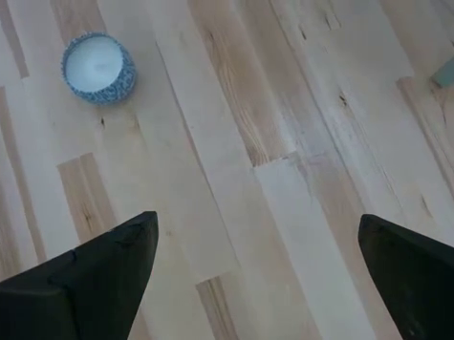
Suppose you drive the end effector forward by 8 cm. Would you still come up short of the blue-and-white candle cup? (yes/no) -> yes
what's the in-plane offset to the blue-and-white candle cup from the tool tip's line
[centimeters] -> 12.9 cm left, then 4.2 cm up
